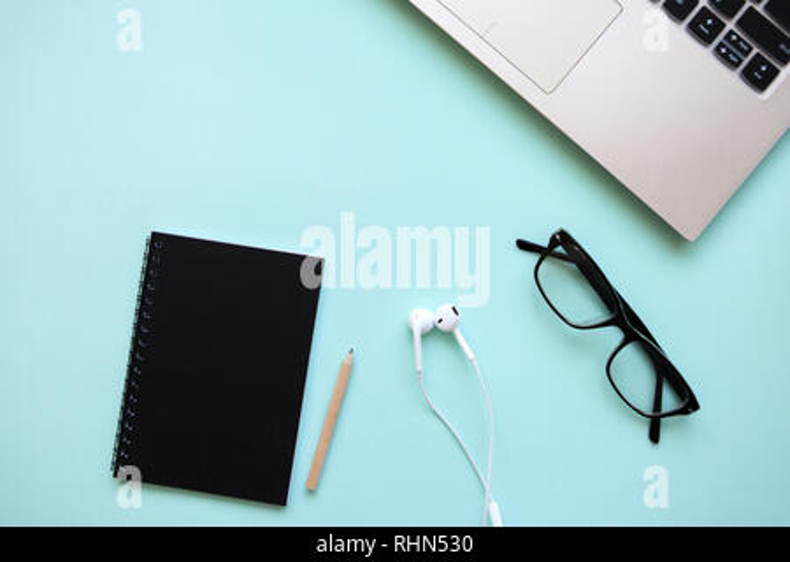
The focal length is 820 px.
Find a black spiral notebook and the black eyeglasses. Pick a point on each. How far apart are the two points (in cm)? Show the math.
Black spiral notebook: pixel (218, 366), depth ≈ 49.4 cm
Black eyeglasses: pixel (604, 311), depth ≈ 50.6 cm
Difference in the image plane ≈ 23.7 cm
Depth difference = 50.6 - 49.4 = 1.2 cm
Total distance = √(difference in the image plane² + depth difference²) = √(23.7² + 1.2²) = 23.7 cm
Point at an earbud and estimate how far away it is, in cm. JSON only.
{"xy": [418, 332], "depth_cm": 49.2}
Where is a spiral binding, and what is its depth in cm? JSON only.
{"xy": [137, 355], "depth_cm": 49.5}
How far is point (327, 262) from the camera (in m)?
0.499
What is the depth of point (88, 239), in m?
0.502
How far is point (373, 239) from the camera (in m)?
0.501
